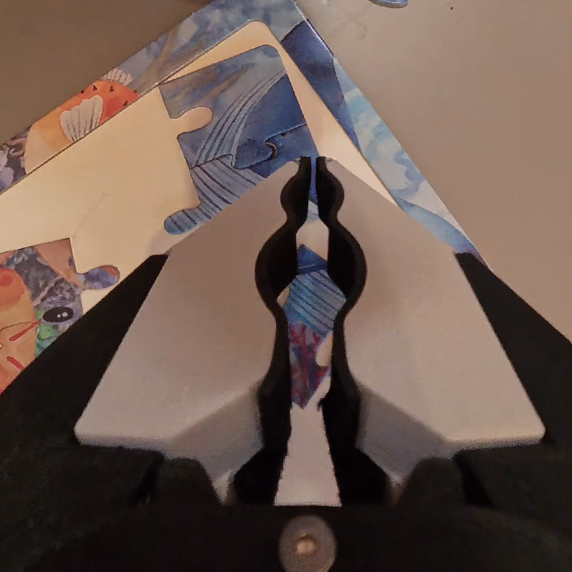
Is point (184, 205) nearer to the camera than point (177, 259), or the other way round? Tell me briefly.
Point (177, 259), by the look of it.
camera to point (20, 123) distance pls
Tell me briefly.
About 18.2 cm from the camera.
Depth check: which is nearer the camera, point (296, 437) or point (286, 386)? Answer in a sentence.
Point (286, 386) is the nearer one.
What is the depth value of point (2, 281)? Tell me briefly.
18.7 cm, roughly.
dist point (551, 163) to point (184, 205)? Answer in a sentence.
My estimate is 13.6 cm.
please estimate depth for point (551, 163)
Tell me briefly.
17.0 cm from the camera.
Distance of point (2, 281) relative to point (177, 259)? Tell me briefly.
About 12.4 cm apart.
